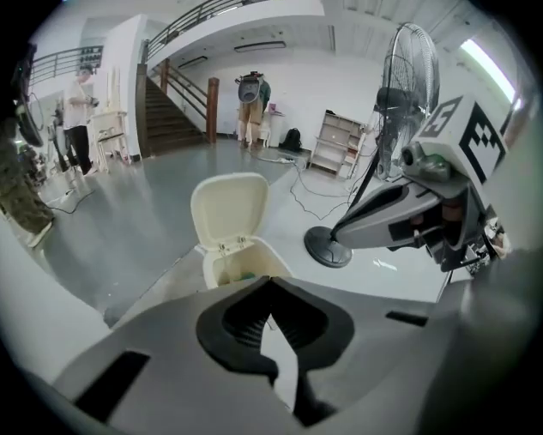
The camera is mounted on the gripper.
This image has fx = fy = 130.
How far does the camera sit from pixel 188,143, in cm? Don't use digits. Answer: one hundred ninety-two centimetres
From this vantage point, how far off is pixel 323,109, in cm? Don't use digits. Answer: two hundred sixteen centimetres
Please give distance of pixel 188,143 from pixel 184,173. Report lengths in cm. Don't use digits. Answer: one hundred fifty-three centimetres
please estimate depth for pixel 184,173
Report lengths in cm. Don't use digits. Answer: one hundred centimetres
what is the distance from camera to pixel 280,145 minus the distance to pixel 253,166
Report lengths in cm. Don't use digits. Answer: one hundred fifty centimetres
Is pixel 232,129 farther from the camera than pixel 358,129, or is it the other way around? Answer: pixel 232,129
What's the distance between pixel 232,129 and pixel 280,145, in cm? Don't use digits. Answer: one hundred sixty-five centimetres
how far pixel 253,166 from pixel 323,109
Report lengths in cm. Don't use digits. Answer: two hundred thirty-five centimetres
